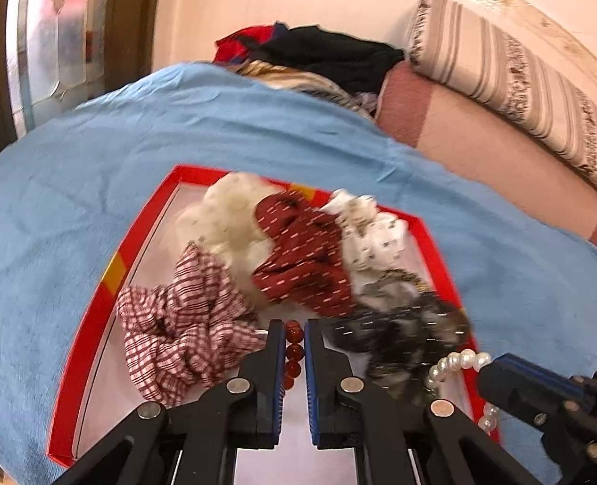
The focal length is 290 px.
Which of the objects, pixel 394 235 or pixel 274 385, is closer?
pixel 274 385

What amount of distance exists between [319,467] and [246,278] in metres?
0.125

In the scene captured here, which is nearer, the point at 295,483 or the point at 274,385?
the point at 274,385

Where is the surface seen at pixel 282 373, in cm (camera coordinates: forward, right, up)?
(8.9, -0.5, -4.3)

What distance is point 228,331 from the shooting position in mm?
146

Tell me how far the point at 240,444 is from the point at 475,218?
0.467 metres

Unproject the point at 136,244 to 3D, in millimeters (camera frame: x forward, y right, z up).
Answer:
(200, -125, -1)

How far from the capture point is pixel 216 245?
0.630 feet

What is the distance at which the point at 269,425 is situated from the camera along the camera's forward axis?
2.59 inches

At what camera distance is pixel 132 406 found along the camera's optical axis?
129 mm

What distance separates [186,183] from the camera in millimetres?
273

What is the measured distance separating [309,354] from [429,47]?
2.137ft

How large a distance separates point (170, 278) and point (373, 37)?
888mm

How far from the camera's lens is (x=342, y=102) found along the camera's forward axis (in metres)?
0.598

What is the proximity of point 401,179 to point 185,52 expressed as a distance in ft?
3.366

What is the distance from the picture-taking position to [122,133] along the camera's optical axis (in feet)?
1.154

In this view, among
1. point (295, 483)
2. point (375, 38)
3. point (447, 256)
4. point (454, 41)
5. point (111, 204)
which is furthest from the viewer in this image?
point (375, 38)

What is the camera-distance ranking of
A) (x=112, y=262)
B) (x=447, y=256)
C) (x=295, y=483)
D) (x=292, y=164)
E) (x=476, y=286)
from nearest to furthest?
(x=295, y=483), (x=112, y=262), (x=476, y=286), (x=447, y=256), (x=292, y=164)

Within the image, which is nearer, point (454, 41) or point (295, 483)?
point (295, 483)

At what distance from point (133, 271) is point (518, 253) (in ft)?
1.687

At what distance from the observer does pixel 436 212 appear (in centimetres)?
38.6

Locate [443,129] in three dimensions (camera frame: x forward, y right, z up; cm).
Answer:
(56.6, 33.1, 26.0)

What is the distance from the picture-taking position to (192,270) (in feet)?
0.502
